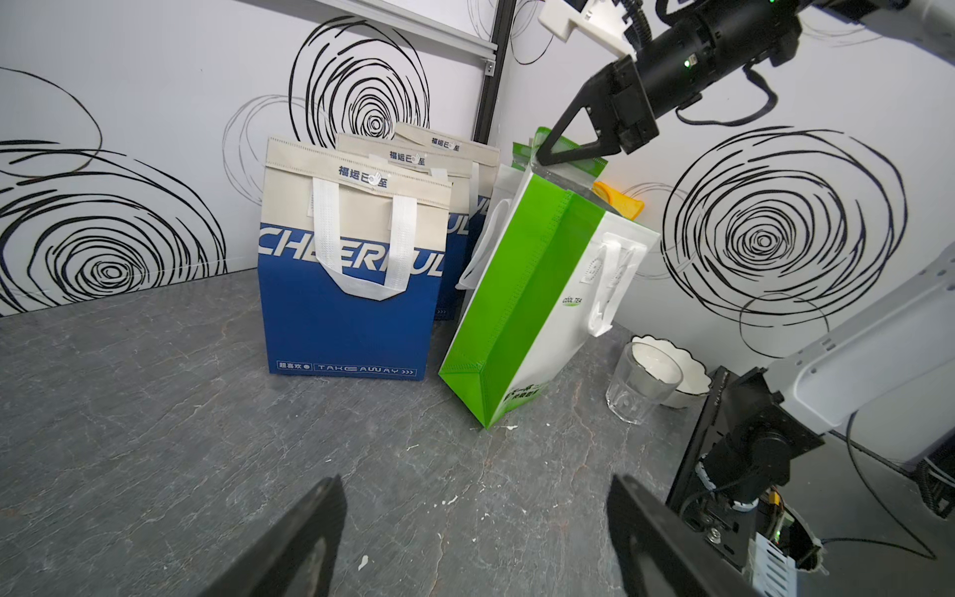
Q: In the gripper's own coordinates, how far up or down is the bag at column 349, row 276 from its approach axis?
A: 55 millimeters down.
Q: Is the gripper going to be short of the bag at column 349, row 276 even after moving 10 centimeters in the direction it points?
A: Yep.
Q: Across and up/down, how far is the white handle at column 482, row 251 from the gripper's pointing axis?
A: 10 millimeters to the right; 47 millimeters down.
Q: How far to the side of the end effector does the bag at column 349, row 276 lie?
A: 136 millimeters to the left.
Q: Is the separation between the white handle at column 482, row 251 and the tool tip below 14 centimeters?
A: Nope.
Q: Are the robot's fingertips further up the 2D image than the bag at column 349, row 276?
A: Nope.
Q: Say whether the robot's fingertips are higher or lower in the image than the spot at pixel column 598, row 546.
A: Higher.
